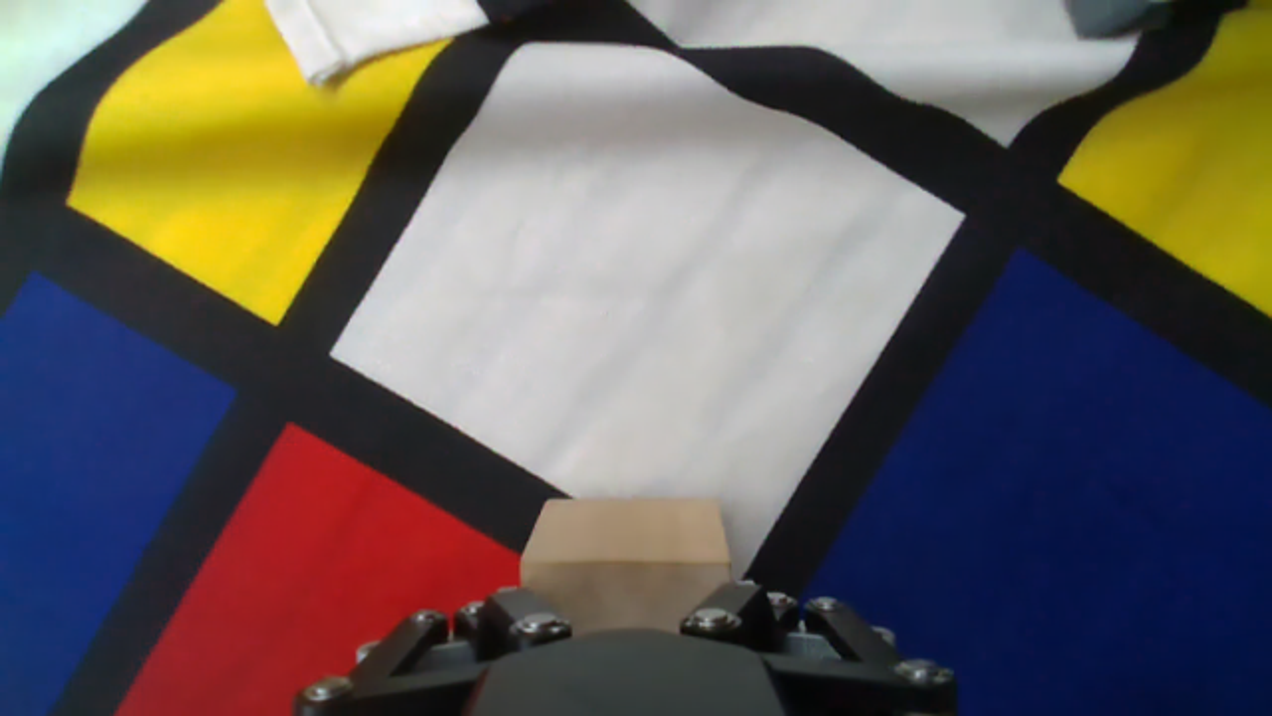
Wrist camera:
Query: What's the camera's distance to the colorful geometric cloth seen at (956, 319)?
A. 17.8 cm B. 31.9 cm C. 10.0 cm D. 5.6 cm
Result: B. 31.9 cm
